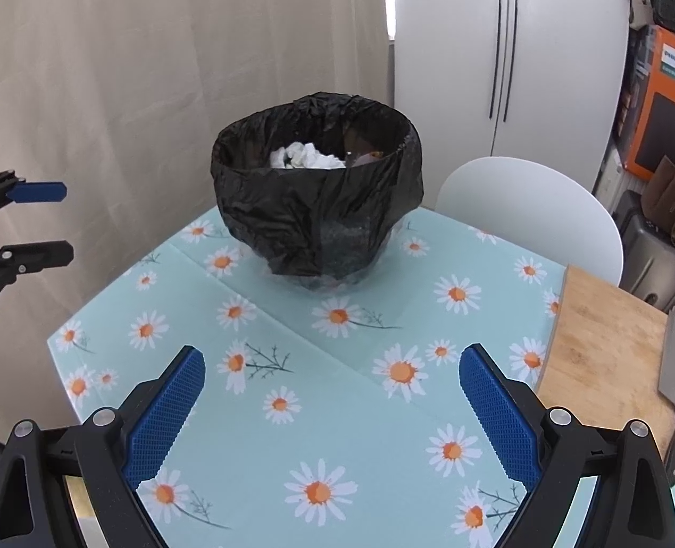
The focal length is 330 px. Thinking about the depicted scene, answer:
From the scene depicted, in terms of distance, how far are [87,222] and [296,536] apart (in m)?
0.673

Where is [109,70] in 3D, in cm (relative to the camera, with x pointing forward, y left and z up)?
(42.8, 44.4, 39.2)

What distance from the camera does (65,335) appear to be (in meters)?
0.378

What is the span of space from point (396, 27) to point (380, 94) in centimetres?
33.6

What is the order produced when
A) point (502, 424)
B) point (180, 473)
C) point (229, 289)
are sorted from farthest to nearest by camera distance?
point (229, 289), point (180, 473), point (502, 424)

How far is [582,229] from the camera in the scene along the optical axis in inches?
17.74

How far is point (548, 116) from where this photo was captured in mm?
998

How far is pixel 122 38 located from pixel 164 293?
0.520 m

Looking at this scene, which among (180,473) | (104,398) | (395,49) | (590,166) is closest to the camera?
(180,473)

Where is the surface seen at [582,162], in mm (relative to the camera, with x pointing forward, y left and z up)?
(1013, -1015, 440)

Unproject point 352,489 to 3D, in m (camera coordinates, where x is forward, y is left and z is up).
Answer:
(0.254, -0.016, -0.199)

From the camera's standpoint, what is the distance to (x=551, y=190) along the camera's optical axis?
494 mm

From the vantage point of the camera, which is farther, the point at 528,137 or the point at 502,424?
the point at 528,137

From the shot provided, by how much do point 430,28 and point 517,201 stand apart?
3.352 ft

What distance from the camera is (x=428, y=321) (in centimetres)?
38.2

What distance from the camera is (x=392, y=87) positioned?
53.25 inches

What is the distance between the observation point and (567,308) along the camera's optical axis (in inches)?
13.91

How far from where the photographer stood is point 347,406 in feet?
1.036

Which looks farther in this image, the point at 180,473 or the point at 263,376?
the point at 263,376

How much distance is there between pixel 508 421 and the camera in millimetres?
77

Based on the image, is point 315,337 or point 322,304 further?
point 322,304

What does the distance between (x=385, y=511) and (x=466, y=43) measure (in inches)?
57.31

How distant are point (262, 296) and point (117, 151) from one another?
0.466 meters
